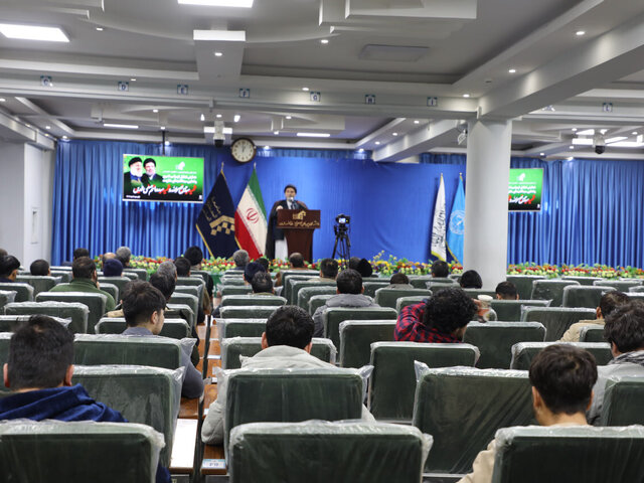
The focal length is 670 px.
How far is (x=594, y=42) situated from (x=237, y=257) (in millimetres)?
4984

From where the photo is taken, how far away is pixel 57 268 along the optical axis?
8.98 metres

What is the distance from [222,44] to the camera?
693 centimetres

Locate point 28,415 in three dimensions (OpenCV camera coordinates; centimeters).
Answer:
(-70, 42, 159)

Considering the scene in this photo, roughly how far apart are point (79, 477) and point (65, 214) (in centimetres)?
1475

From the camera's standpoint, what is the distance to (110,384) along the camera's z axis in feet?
7.31

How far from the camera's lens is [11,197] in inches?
512

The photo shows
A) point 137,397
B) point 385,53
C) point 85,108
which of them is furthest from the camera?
point 85,108

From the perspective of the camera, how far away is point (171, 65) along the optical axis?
851cm

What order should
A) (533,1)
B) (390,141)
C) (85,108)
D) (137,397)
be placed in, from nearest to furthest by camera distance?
(137,397) → (533,1) → (85,108) → (390,141)

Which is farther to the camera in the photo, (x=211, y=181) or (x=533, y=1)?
(x=211, y=181)

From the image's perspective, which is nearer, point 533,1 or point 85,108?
point 533,1

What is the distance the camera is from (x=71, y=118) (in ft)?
42.5

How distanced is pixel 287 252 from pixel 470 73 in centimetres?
579

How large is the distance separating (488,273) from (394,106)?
8.96 feet

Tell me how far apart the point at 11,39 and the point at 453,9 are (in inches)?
195

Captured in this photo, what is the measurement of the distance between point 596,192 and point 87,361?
16.3m

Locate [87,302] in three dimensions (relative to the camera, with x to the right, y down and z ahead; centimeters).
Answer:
(-168, 44, 474)

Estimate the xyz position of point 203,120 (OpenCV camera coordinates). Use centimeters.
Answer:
(-243, -249, 1363)

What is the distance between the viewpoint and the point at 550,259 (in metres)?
17.0

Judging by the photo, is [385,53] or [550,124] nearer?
[385,53]

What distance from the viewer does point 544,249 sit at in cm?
1693

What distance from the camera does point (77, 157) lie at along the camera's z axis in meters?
15.2
